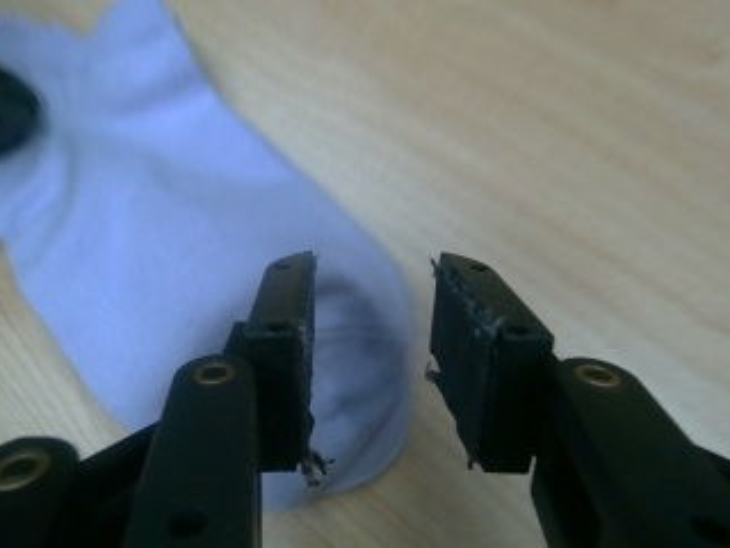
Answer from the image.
From the viewpoint of this photo, the spot at [338, 387] is five inches away.
The camera's distance to the spot at [436, 78] comes out to seven inches.
Given the spot at [578, 238] and the spot at [336, 480], the farther one from the lens is the spot at [578, 238].
